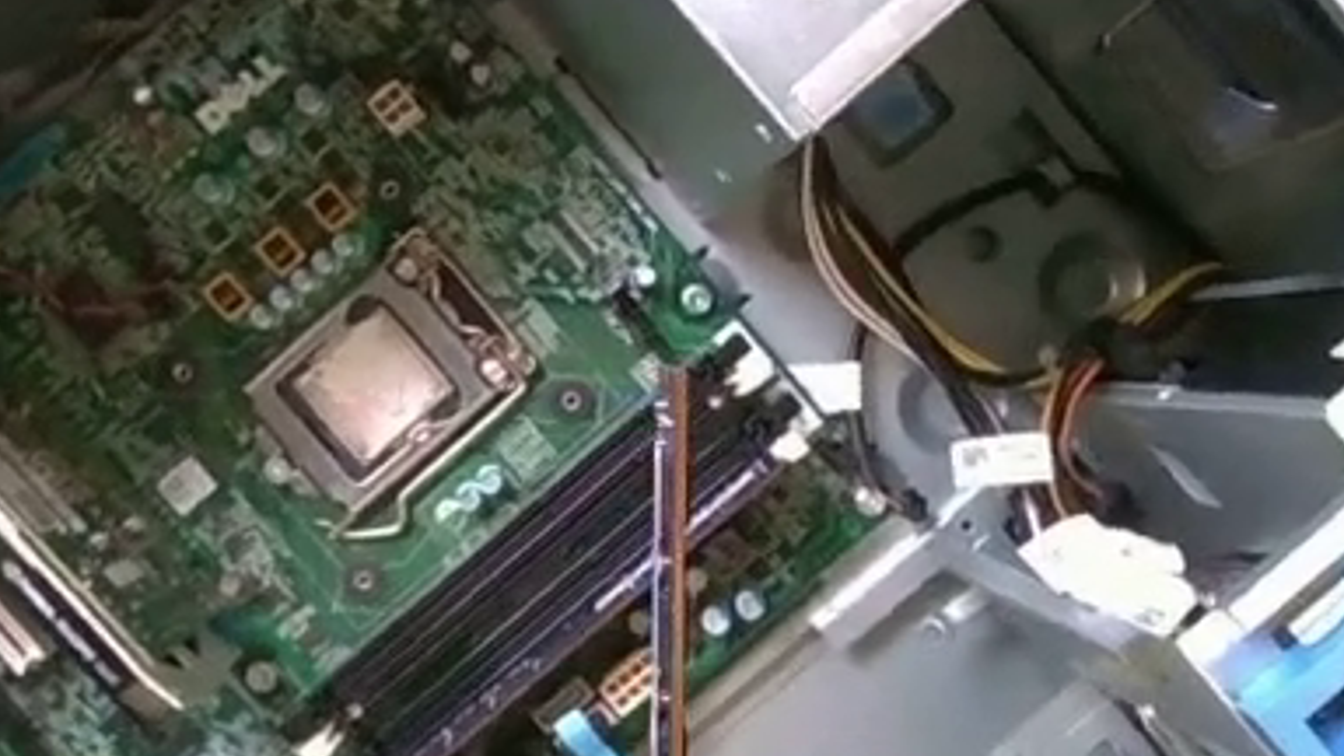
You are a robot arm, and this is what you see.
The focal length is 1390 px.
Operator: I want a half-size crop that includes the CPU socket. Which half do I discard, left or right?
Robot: right
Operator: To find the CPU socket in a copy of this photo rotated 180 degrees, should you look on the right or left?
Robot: right
